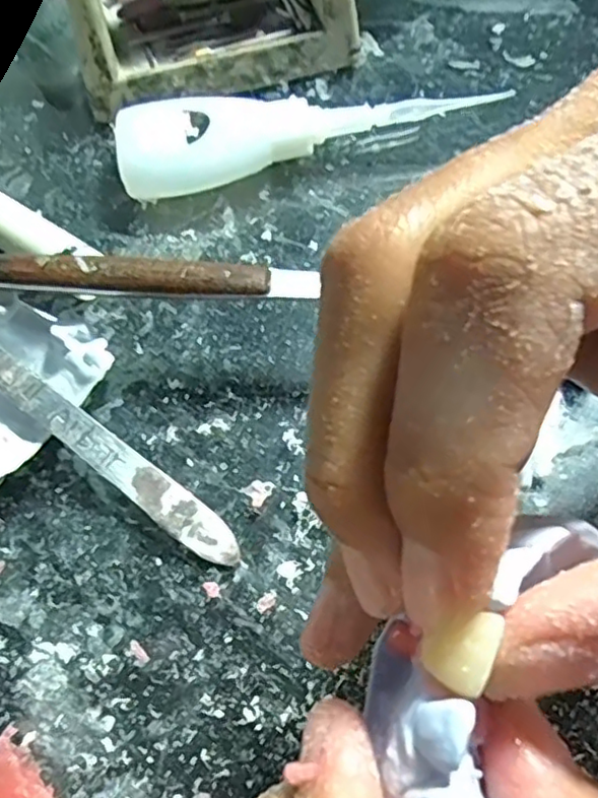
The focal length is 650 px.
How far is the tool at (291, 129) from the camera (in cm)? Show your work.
Edge pixels: (118, 172), (515, 91)
Physical size across the view: about 13.7 cm
Size in the image = sqrt((515 - 118)^2 + (172 - 91)^2) = 405 px
Distance from the camera = focal length * physical size / size in the image = 650 * 13.7 / 405 = 22.0 cm
